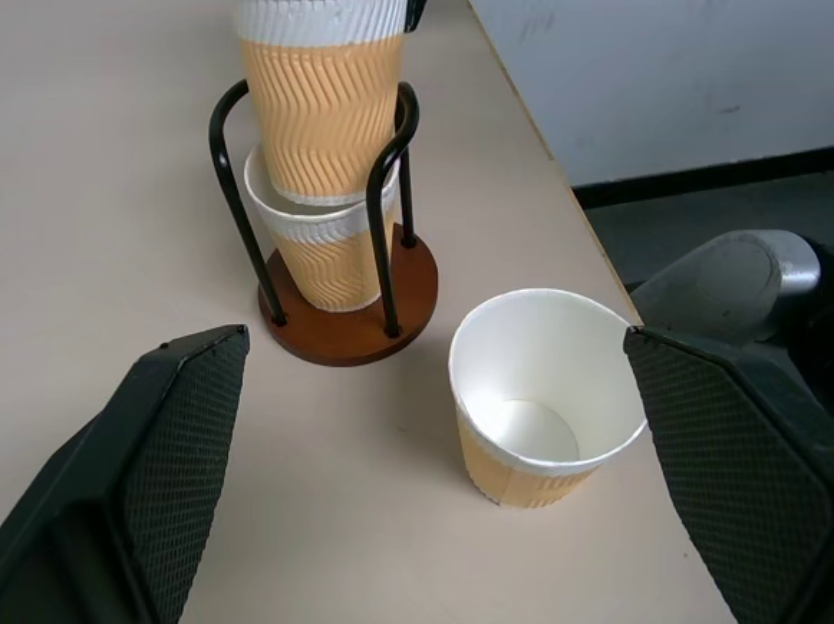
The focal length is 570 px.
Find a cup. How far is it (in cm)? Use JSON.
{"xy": [319, 26], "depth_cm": 18.4}
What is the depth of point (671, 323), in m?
0.493
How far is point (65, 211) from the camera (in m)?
0.383
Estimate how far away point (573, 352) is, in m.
0.237
